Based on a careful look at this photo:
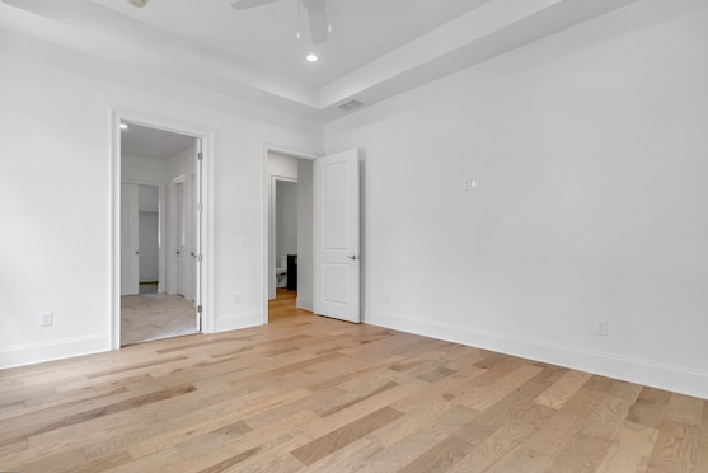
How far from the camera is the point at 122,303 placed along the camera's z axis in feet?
21.2

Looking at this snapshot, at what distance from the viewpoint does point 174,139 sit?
6156mm

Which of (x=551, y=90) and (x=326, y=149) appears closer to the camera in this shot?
(x=551, y=90)

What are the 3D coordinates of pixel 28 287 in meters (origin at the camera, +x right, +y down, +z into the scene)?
(-2.86, 0.45, 3.14)

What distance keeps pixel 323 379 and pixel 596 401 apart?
1.91m

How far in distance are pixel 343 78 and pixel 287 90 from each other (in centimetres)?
73

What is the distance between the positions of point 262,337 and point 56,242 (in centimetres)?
218

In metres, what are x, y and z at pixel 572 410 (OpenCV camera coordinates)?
(1.40, 1.11, 2.40)

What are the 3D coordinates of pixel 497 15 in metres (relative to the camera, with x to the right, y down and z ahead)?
(1.24, -1.91, 3.15)

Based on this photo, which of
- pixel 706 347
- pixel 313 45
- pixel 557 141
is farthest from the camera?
pixel 313 45

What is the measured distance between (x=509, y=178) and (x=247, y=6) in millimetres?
2721

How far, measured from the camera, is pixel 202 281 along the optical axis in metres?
4.32

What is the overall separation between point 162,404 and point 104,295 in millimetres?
1741

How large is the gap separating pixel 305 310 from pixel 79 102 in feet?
12.7

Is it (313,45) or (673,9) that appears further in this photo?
(313,45)

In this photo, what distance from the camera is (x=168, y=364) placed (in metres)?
3.21

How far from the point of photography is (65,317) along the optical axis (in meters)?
3.33

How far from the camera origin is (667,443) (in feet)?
6.60

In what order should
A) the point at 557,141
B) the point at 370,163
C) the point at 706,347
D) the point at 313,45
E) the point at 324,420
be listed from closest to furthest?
the point at 324,420
the point at 706,347
the point at 557,141
the point at 313,45
the point at 370,163

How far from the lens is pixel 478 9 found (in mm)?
3262

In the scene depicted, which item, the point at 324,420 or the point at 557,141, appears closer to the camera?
the point at 324,420

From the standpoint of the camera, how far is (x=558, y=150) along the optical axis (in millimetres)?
3255

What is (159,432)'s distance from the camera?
2042mm
